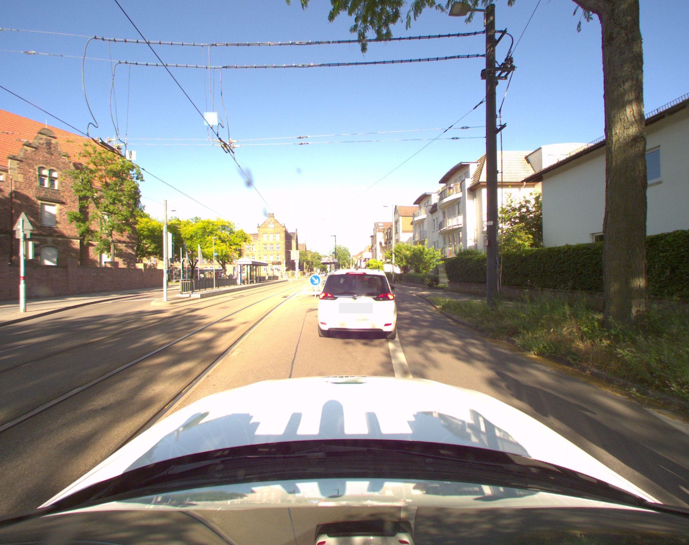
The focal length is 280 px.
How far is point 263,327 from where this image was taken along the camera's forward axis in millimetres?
7937

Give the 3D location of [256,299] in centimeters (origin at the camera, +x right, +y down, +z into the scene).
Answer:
(-527, 160, 1648)

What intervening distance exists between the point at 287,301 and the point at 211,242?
43079 millimetres

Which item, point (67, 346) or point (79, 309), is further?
point (79, 309)

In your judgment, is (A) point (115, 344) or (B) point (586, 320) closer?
(B) point (586, 320)

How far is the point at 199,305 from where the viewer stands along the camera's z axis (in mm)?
14016

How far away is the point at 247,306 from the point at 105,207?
29.9 metres

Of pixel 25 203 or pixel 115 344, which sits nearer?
pixel 115 344

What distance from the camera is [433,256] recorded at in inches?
1158

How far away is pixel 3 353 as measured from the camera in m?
5.76

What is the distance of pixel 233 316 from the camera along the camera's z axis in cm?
998

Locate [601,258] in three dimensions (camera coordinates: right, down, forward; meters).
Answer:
(4.45, -0.23, 4.86)

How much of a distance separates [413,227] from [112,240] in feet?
126

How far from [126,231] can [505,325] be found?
45917 mm

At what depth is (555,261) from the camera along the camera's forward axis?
9985 mm

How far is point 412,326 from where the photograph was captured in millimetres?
7917

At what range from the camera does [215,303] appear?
14726mm

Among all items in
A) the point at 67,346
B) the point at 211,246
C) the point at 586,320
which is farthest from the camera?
the point at 211,246

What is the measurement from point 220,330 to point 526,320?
7.40m

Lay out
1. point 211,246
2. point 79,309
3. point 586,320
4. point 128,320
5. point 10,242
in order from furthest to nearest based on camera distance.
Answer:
1. point 211,246
2. point 10,242
3. point 79,309
4. point 128,320
5. point 586,320

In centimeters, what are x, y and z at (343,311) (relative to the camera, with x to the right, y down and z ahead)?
(-3, 83, 597)

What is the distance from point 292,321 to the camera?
874cm

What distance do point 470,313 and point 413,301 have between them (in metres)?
5.36
